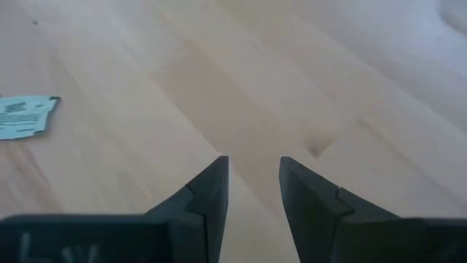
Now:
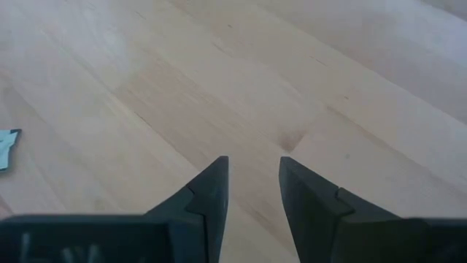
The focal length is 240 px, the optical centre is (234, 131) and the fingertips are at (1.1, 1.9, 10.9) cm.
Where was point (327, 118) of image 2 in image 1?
[355, 130]
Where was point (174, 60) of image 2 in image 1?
[212, 54]
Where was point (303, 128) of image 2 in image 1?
[331, 136]
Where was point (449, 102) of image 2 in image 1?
out of view
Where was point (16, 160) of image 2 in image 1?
[53, 125]
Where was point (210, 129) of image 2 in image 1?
[240, 126]
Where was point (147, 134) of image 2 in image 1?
[180, 121]
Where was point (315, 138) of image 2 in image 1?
[343, 147]
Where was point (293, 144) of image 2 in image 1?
[320, 149]
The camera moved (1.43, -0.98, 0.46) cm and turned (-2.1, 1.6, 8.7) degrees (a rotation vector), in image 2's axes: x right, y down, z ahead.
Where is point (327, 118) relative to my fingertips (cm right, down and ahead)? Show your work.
In image 1: (355, 130)
Lens distortion: small
With the camera's turn undone = (355, 130) rotated by (2.1, -1.6, -8.7) degrees = (345, 104)
Disparity in x = 345 - 327 = 18 px
Pixels from centre = 345 - 234 = 111 px
Depth = (focal length * move right - pixels from centre * move ahead) / disparity = (240 * 1.43 - 111 * 0.46) / 18 = (343.2 - 51.06) / 18 = 292.14 / 18 = 16.2 cm
Right of the camera = (x - centre x) * depth / focal length = (327 - 234) * 16.2 / 240 = 6.3 cm
Down from the camera = (y - centre y) * depth / focal length = (118 - 131) * 16.2 / 240 = -0.9 cm
From the fingertips = (right, down, depth) - fingertips = (6.3, -0.9, 16.2) - (1.1, 1.9, 10.9) = (5.2, -2.8, 5.3) cm
Would closing now pinch that exact spot? no
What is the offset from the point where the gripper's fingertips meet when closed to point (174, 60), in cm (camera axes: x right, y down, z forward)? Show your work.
In image 1: (212, 54)
Lens distortion: small
With the camera's turn undone = (212, 54) rotated by (2.1, -1.6, -8.7) degrees = (193, 49)
Disparity in x = 193 - 174 = 19 px
Pixels from centre = 193 - 234 = -41 px
Depth = (focal length * move right - pixels from centre * move ahead) / disparity = (240 * 1.43 - (-41) * 0.46) / 19 = (343.2 - (-18.86)) / 19 = 362.06 / 19 = 19.1 cm
Right of the camera = (x - centre x) * depth / focal length = (174 - 234) * 19.1 / 240 = -4.8 cm
Down from the camera = (y - centre y) * depth / focal length = (60 - 131) * 19.1 / 240 = -5.7 cm
From the fingertips = (right, down, depth) - fingertips = (-4.8, -5.7, 19.1) - (1.1, 1.9, 10.9) = (-5.9, -7.6, 8.2) cm
Would closing now pinch that exact spot? no
